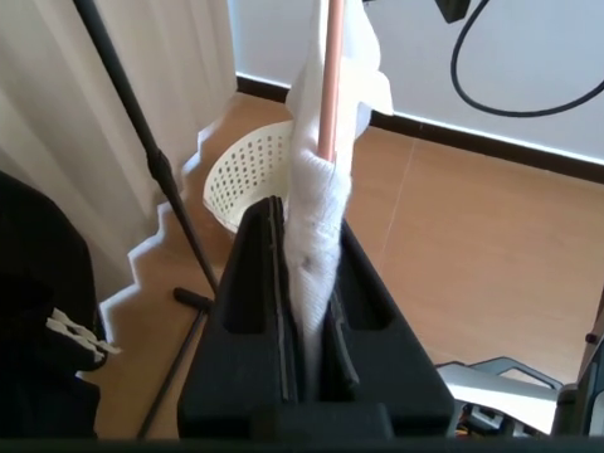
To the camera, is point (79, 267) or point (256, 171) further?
point (256, 171)

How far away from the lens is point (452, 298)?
4.514 ft

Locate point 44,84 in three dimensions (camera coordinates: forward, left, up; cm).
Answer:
(81.2, 54.5, 30.2)

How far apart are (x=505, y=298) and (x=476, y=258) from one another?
0.155 meters

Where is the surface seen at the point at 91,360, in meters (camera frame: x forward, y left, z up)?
(0.485, 0.263, -0.168)

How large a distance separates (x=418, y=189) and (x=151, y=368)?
1.136m

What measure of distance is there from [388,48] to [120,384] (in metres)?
1.416

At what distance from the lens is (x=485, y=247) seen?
1465 mm

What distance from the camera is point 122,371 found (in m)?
1.244

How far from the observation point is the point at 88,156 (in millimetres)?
1020

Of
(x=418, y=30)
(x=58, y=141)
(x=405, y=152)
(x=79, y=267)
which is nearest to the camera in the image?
(x=79, y=267)

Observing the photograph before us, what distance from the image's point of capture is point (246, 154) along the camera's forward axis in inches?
52.71

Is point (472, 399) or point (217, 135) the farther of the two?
point (217, 135)

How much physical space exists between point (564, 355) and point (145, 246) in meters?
1.390

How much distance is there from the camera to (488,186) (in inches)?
62.37

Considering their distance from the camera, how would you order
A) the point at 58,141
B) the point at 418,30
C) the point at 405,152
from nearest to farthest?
the point at 58,141 → the point at 418,30 → the point at 405,152

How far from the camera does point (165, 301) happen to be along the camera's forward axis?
1.362m

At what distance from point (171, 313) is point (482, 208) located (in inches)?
45.63

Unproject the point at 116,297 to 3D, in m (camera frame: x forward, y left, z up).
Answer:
(1.372, 0.649, -0.248)

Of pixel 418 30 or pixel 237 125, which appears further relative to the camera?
pixel 237 125

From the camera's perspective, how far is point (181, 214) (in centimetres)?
74.8

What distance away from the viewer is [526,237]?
1479 millimetres

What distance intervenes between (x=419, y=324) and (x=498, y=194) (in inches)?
23.43
